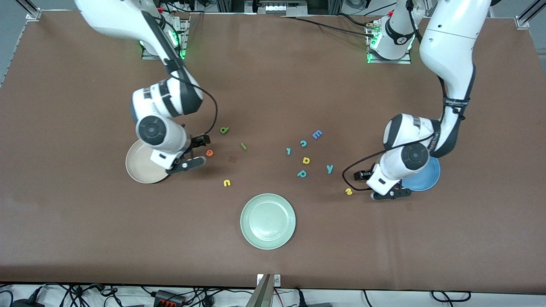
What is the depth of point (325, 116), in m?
1.171
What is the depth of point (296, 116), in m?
1.171
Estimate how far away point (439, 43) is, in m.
0.632
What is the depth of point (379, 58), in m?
1.269
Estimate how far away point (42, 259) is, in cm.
98.6
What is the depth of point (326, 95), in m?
1.200
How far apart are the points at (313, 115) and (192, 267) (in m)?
0.751
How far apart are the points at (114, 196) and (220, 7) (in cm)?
170.9
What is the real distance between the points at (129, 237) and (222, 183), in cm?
38.5
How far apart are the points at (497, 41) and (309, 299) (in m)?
1.417
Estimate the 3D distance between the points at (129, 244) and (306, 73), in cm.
98.7
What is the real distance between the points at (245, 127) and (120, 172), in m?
0.517
